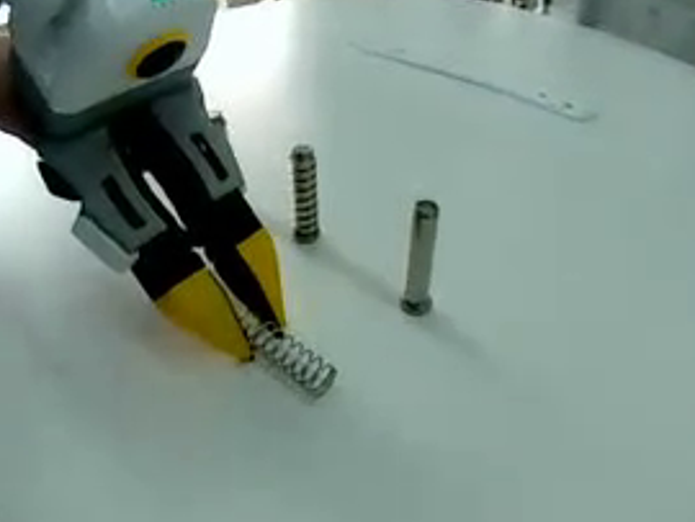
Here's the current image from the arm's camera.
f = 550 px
point (598, 397) distance from lens: 9.0in.
point (189, 515) distance from viewpoint: 7.1in.
range point (305, 379) to point (598, 397): 5.4in.
nearer the camera, point (305, 379) or point (109, 461): Point (109, 461).
estimated depth of point (333, 243): 12.7in.
farther item, point (310, 16) vs point (191, 279): Point (310, 16).
